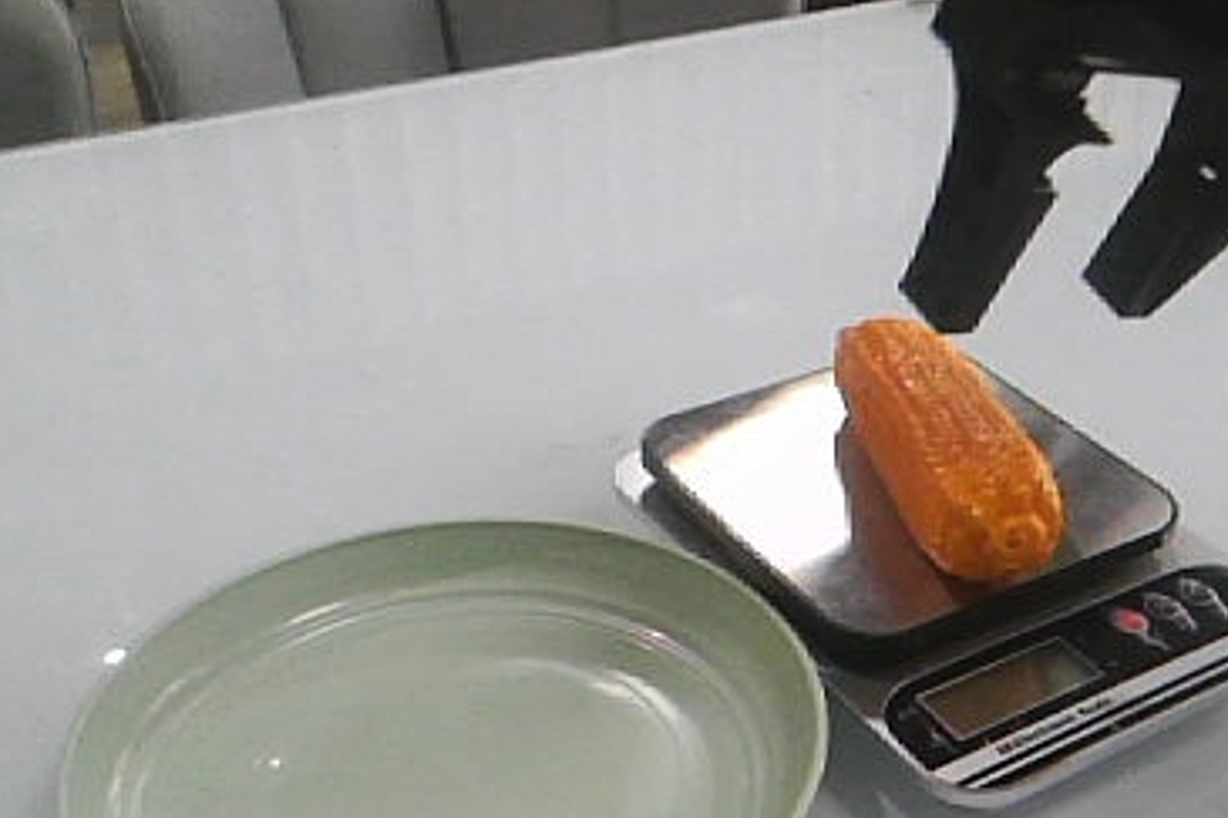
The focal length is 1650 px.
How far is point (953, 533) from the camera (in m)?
0.471
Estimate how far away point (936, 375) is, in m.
0.522
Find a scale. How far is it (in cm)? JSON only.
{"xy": [997, 688], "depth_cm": 47.3}
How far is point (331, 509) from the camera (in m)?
0.576
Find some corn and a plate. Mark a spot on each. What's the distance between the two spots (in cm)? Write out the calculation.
Corn: at (967, 479), depth ≈ 47.2 cm
Plate: at (354, 792), depth ≈ 44.8 cm
Difference in the image plane ≈ 18.9 cm
Depth difference = 47.2 - 44.8 = 2.4 cm
Total distance = √(difference in the image plane² + depth difference²) = √(18.9² + 2.4²) = 19.1 cm
